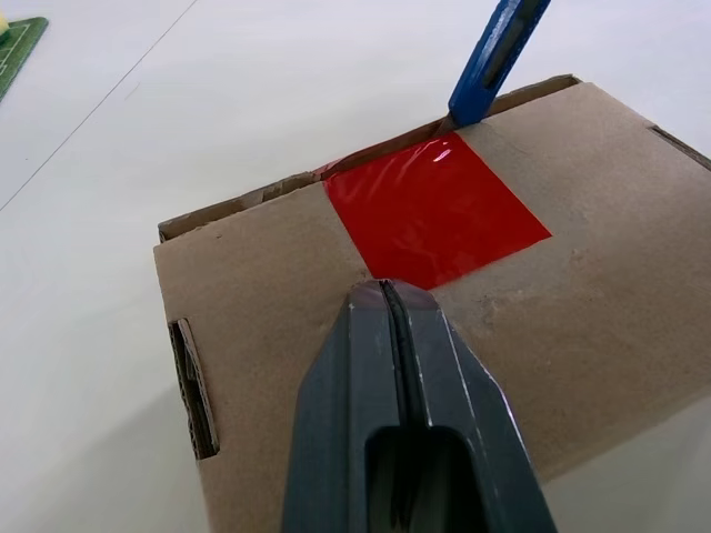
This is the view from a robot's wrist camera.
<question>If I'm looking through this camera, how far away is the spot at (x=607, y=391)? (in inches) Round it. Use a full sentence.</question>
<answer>The distance from the camera to the spot at (x=607, y=391) is 4in.</answer>
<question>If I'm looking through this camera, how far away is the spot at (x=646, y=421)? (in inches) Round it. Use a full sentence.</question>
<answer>Relative to the camera, the spot at (x=646, y=421) sits at a depth of 3in.</answer>
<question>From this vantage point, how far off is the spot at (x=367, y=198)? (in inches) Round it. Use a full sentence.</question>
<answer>In camera coordinates, the spot at (x=367, y=198) has a depth of 5in.</answer>
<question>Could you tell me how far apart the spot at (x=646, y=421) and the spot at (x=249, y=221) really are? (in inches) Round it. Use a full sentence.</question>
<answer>The estimated distance from the spot at (x=249, y=221) to the spot at (x=646, y=421) is 4in.</answer>
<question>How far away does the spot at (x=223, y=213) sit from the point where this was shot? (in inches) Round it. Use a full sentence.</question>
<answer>The distance between the lens and the spot at (x=223, y=213) is 5in.</answer>
